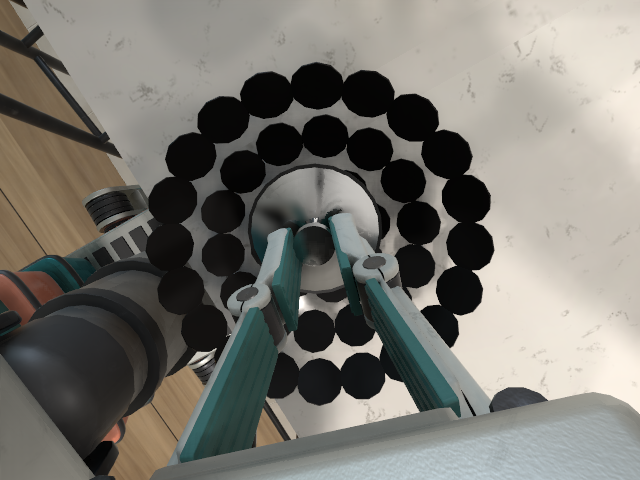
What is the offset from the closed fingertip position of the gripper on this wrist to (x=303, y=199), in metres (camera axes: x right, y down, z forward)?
(-0.007, -0.031, 0.021)

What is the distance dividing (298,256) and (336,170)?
0.054 metres

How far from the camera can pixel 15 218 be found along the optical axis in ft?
3.937

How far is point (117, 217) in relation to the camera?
686mm

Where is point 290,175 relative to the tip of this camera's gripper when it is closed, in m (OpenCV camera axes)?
(-0.015, -0.045, 0.019)

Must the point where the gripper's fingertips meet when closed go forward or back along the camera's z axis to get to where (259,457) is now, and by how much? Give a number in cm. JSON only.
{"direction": "back", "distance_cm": 11.6}

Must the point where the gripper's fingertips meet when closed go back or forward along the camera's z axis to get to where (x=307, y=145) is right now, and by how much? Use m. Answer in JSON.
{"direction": "forward", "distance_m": 0.046}

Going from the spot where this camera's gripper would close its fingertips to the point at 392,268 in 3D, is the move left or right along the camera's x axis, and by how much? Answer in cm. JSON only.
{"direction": "right", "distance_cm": 2.8}

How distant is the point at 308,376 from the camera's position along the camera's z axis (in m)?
0.223

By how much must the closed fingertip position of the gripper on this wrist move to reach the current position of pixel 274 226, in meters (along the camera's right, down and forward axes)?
(-0.025, -0.016, 0.026)

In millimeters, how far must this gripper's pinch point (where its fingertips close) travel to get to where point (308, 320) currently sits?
86

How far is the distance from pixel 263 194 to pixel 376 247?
0.242 ft

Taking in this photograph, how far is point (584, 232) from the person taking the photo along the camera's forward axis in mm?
254

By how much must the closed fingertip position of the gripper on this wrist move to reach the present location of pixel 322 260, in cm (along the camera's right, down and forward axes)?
(0.3, 0.3, 0.5)

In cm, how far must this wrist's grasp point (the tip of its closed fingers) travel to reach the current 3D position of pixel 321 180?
4.6

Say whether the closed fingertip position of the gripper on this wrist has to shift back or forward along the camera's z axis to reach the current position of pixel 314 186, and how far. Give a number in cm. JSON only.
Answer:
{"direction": "forward", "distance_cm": 2.0}

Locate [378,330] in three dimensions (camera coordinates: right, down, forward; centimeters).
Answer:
(2.1, 3.3, 12.2)

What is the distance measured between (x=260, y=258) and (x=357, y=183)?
0.073 m

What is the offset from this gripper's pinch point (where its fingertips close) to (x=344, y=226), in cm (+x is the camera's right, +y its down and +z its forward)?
(1.4, -1.5, -0.9)

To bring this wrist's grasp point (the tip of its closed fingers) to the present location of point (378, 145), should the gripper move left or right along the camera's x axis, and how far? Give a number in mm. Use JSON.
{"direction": "right", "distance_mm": 39}
